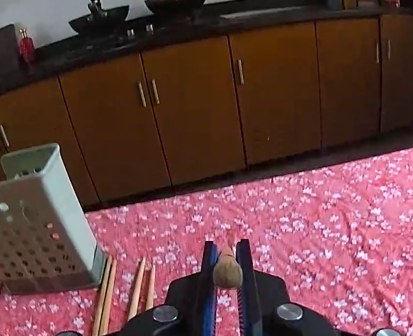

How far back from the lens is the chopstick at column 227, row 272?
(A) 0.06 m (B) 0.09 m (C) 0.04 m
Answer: B
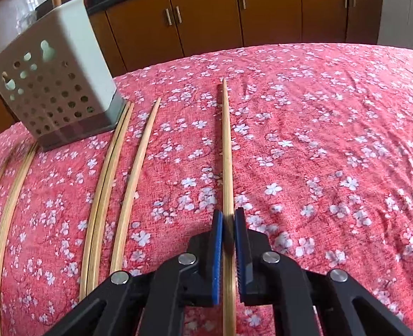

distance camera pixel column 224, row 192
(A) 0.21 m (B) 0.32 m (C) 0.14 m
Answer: C
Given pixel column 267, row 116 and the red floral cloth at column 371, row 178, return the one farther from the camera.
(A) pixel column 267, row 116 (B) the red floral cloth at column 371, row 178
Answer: A
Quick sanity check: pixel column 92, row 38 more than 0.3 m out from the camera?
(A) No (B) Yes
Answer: A
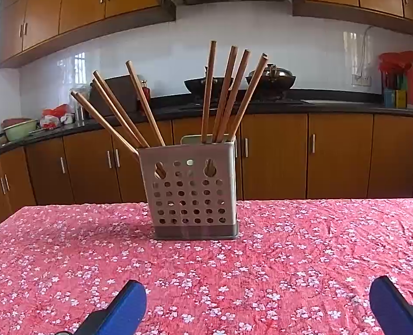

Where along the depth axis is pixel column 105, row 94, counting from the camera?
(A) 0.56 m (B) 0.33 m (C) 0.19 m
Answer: B
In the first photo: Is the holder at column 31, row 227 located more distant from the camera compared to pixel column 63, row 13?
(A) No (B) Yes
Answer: A
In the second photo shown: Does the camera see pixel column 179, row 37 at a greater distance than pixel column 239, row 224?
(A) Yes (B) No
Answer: A
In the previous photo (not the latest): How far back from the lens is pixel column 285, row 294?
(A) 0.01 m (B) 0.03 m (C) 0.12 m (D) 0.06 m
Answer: D
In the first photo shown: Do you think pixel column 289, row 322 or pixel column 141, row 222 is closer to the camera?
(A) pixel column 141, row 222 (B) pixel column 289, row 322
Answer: B
